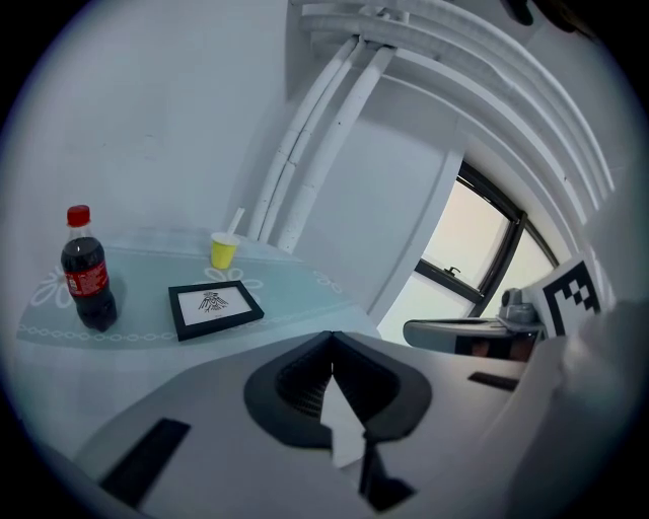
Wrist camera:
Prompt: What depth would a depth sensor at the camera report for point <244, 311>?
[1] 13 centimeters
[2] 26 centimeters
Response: 2

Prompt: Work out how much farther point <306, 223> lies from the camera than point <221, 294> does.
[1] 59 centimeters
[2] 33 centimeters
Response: 1

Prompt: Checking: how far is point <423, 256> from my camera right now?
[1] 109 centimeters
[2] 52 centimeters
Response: 1

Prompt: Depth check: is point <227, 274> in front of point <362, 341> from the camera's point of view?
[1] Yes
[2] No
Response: 2

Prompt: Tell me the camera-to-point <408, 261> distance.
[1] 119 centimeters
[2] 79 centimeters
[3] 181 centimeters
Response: 2

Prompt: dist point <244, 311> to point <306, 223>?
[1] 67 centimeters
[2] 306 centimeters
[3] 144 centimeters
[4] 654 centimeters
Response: 1

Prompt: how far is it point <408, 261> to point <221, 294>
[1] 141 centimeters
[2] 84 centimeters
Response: 2

